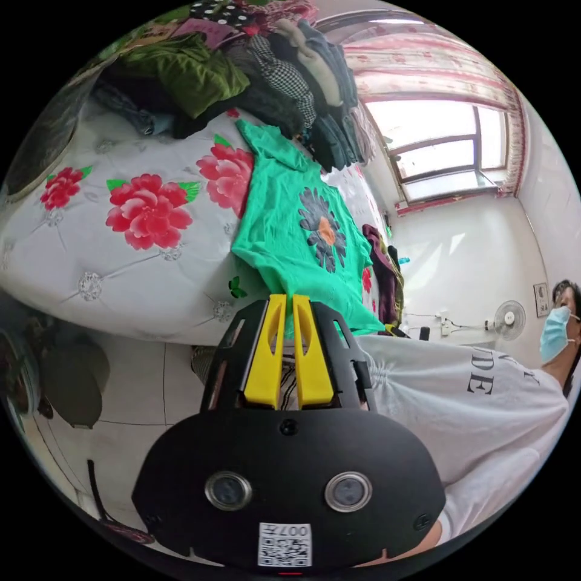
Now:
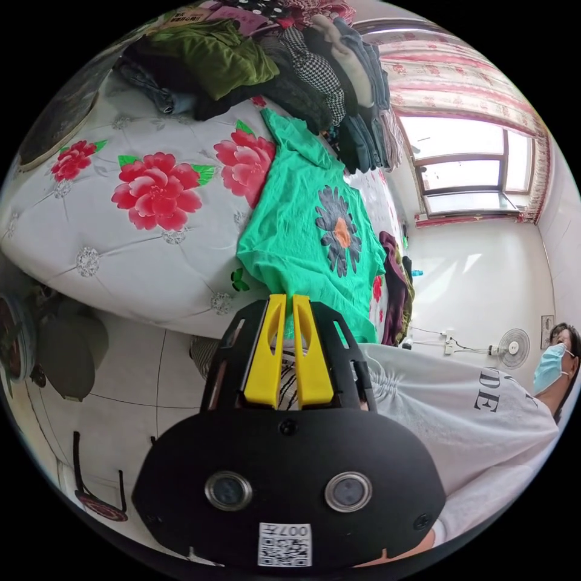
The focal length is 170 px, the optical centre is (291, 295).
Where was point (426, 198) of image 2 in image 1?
[404, 186]
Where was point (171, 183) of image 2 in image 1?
[161, 202]
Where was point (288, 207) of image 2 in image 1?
[273, 213]
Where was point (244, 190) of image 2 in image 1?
[229, 202]
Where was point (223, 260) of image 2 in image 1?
[219, 270]
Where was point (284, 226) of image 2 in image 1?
[271, 232]
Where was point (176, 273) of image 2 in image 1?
[177, 288]
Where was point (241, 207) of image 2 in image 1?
[229, 219]
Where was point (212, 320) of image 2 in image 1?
[215, 328]
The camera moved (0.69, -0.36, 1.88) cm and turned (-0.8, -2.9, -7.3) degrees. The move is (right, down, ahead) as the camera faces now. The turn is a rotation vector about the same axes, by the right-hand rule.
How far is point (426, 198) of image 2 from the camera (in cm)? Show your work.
In image 1: (404, 186)
Lens distortion: too large to triangulate
Estimated depth ≈ 189.3 cm
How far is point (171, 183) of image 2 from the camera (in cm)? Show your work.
In image 1: (161, 202)
Lens distortion: too large to triangulate
Estimated depth ≈ 18.0 cm
